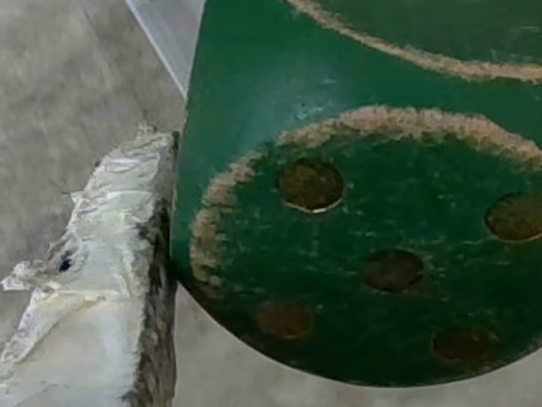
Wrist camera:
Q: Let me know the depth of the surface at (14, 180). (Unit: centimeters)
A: I'd estimate 68.1 centimeters.
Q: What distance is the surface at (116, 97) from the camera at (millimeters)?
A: 689 millimeters or so.
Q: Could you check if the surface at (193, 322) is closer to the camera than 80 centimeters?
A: Yes.
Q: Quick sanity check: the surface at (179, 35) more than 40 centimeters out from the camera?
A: Yes.
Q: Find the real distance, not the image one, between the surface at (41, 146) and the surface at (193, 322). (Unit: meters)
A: They're about 0.196 meters apart.
